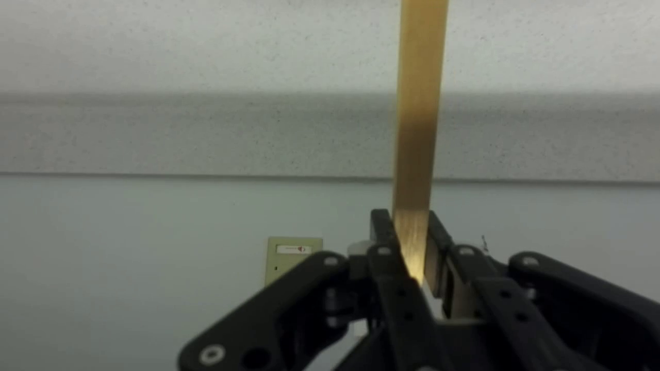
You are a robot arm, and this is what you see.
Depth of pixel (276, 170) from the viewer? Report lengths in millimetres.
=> 511 millimeters
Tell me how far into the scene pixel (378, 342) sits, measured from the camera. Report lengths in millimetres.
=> 88 millimeters
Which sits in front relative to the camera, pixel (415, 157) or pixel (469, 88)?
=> Pixel (415, 157)
